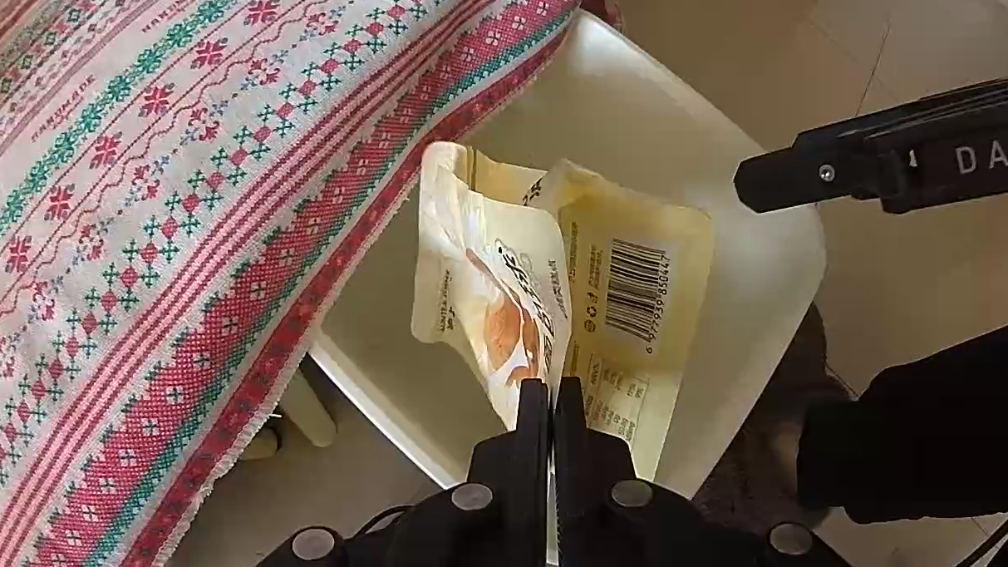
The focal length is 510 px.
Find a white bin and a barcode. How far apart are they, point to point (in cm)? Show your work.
White bin: at (604, 107), depth ≈ 29.7 cm
Barcode: at (636, 287), depth ≈ 14.2 cm
Offset across the image ≈ 10.2 cm
Depth offset = 29.7 - 14.2 = 15.5 cm
Distance = √(offset across the image² + depth offset²) = √(10.2² + 15.5²) = 18.6 cm
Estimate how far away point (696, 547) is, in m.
0.065
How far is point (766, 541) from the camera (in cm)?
6.5
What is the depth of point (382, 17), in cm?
17.9
